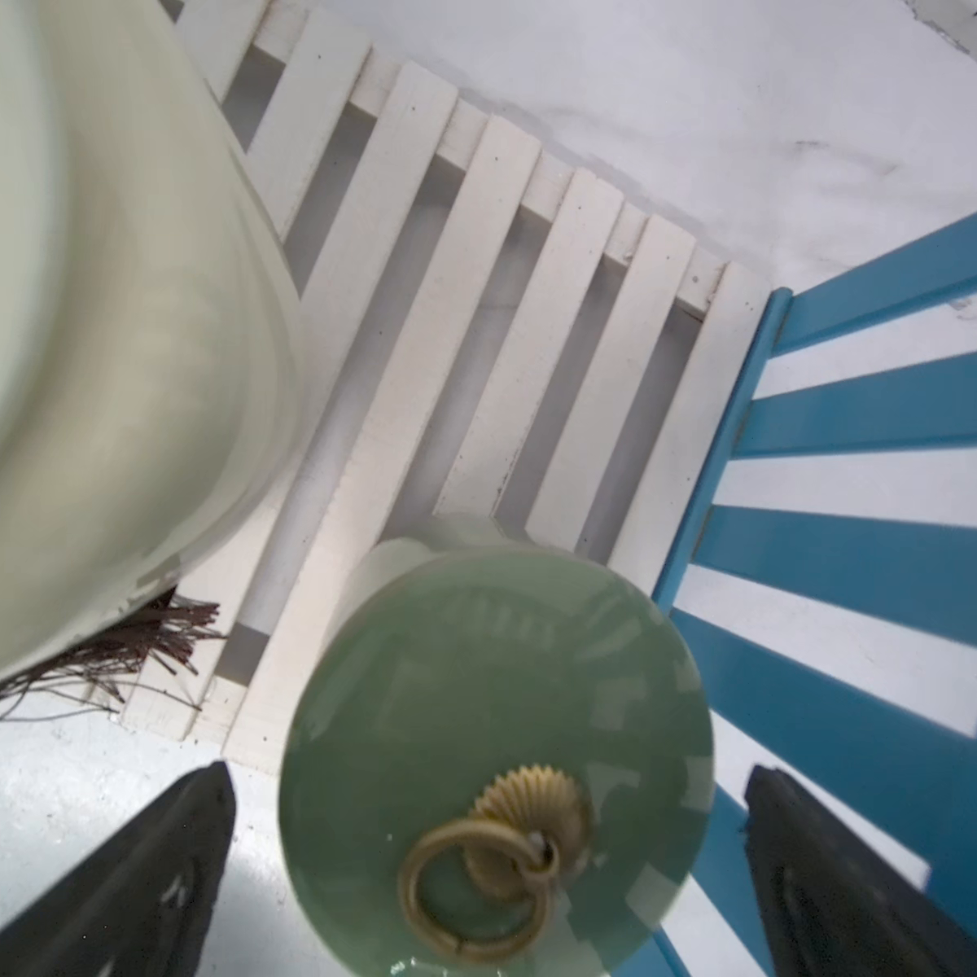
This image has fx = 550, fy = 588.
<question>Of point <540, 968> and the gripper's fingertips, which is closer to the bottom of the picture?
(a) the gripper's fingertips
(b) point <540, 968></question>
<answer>b</answer>
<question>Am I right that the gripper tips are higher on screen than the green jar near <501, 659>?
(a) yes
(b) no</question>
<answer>b</answer>
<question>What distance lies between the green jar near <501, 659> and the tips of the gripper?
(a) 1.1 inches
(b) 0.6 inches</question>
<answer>a</answer>
